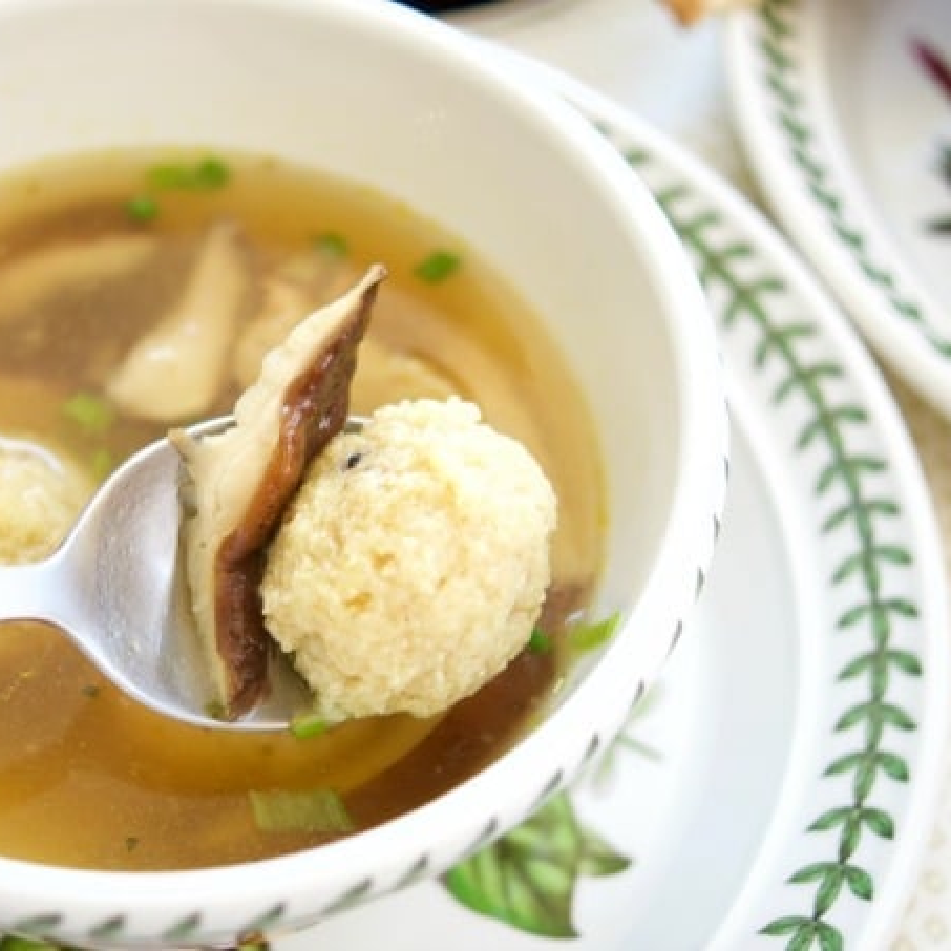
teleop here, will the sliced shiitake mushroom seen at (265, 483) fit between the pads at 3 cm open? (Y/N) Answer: Y
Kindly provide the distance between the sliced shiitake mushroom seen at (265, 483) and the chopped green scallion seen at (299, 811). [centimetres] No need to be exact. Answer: 4 cm
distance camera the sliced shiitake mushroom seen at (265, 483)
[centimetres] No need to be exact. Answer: 25 cm
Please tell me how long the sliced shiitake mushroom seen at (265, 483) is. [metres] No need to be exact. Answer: 0.05 m
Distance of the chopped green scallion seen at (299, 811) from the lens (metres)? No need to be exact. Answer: 0.26 m
